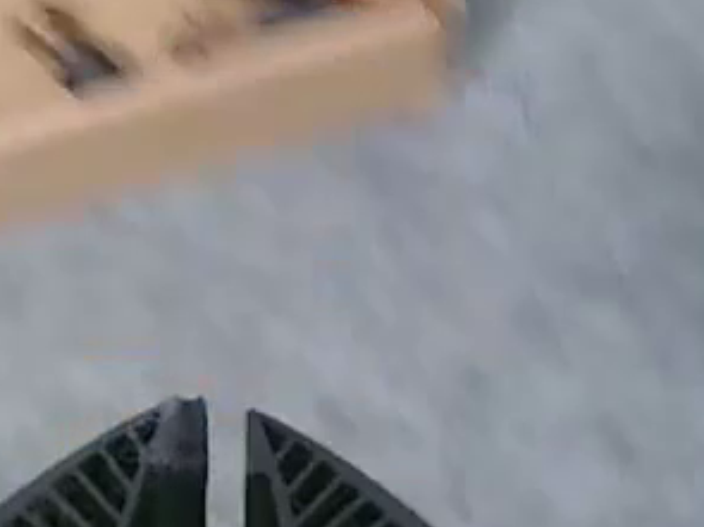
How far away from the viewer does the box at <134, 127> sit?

12.2in

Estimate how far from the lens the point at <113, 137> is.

12.4in

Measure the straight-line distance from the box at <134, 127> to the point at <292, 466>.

8.1in

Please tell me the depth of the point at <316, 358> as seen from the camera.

13.4in

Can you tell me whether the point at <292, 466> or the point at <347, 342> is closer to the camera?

The point at <292, 466>

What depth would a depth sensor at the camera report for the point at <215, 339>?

13.6in

